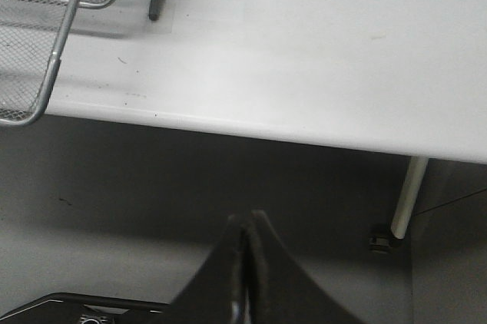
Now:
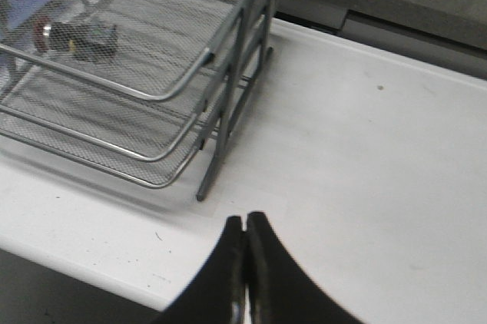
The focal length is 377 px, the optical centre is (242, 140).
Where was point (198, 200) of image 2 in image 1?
[152, 20]
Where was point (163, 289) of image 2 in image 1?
[141, 104]
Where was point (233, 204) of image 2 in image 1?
[189, 17]
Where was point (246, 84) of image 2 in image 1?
out of view
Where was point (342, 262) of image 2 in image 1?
[305, 47]
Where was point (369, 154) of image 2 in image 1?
out of view
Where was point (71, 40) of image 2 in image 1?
out of view
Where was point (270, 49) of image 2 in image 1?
out of view
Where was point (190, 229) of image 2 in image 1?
[152, 48]
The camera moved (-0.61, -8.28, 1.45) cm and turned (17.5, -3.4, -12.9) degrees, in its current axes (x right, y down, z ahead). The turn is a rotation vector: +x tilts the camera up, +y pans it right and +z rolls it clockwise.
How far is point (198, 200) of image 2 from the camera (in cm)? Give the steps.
Same point in image 1: (152, 20)
Lens distortion: small
Without the rotation = (152, 20) rotated by (-17.5, 3.4, 12.9) degrees = (194, 125)
Shift in y = 125 - 200 = -75 px
Pixels from centre = 125 - 140 = -15 px
Depth = (focal length · move down - pixels from centre · move ahead) / shift = (377 · (-8.28) - (-15) · 1.45) / (-75) = (-3121.56 - (-21.75)) / (-75) = -3099.81 / (-75) = 41.3 cm
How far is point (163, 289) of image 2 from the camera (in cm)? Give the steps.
Same point in image 1: (141, 104)
Lens distortion: small
Without the rotation = (141, 104) rotated by (-17.5, 3.4, 12.9) degrees = (161, 200)
Shift in y = 200 - 289 = -89 px
Pixels from centre = 200 - 140 = 60 px
Depth = (focal length · move down - pixels from centre · move ahead) / shift = (377 · (-8.28) - 60 · 1.45) / (-89) = (-3121.56 - 87) / (-89) = -3208.56 / (-89) = 36.1 cm
